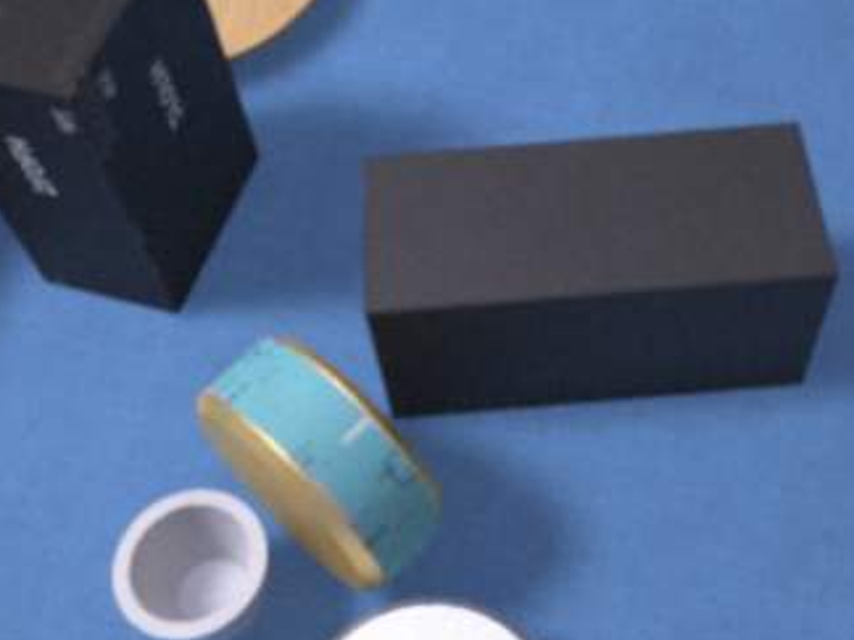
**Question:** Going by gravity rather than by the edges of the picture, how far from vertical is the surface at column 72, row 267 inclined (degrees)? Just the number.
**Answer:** 0

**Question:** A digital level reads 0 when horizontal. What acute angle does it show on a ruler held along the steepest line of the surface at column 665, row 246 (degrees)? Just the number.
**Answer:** 0

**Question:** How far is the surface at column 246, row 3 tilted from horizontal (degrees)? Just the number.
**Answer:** 0

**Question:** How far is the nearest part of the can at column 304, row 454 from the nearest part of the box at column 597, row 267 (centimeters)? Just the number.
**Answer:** 2.0

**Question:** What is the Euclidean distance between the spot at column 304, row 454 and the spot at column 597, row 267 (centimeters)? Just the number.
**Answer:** 11.0

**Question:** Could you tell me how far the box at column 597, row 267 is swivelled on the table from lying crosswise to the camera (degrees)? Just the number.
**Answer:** 2

